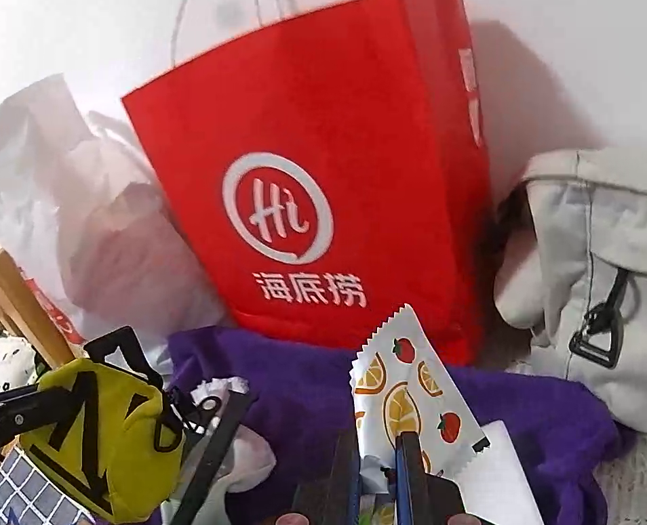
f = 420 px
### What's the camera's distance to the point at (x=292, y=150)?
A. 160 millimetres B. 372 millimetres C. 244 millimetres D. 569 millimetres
C

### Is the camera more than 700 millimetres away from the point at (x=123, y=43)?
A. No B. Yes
A

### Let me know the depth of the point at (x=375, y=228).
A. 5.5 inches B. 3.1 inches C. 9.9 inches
C

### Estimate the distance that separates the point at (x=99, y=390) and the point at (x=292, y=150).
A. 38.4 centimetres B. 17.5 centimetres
B

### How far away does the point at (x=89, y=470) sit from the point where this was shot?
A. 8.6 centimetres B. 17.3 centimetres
B

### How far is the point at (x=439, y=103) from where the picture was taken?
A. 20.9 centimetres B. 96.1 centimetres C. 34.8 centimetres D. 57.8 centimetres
A

